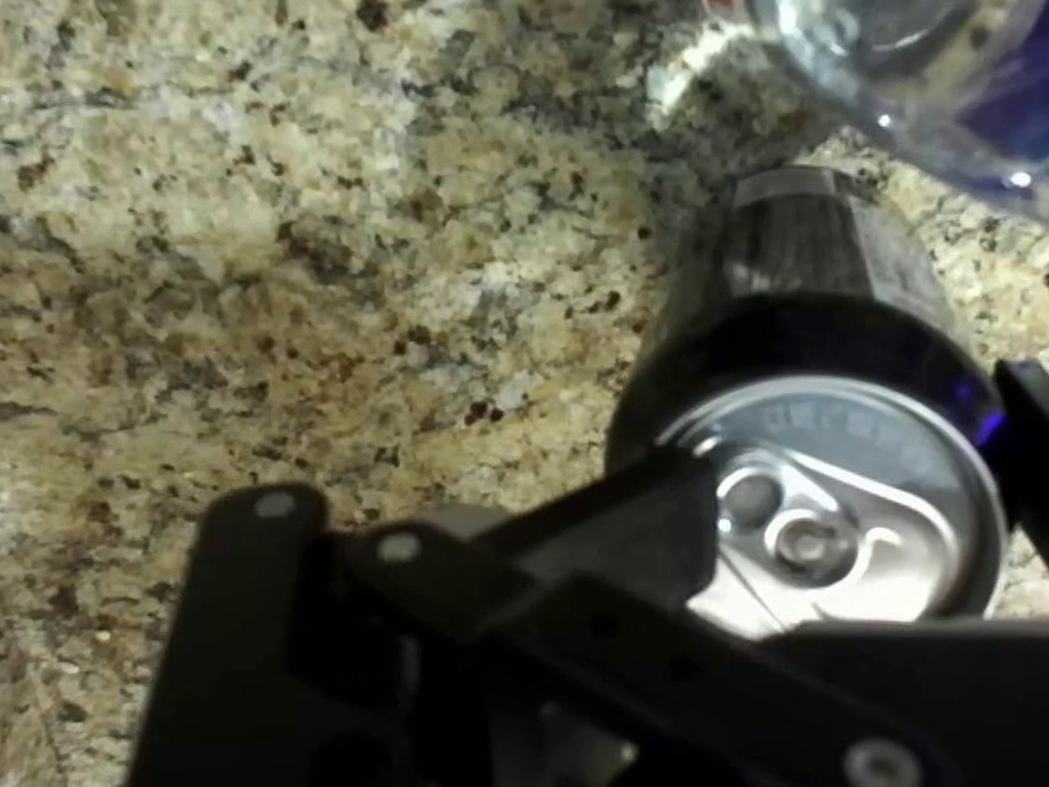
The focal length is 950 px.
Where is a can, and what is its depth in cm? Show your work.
Pixel: (805, 376)
Edge pixels: (612, 418), (989, 380)
Span in pixels = √((989 − 612)² + (418 − 380)²) = 379 px
Actual span ≈ 5.7 cm
Depth = focal length × actual span ÷ span in pixels = 950 × 5.7 ÷ 379 = 14.3 cm
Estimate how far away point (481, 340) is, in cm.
25.4
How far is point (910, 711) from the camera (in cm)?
8.5
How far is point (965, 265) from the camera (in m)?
0.252
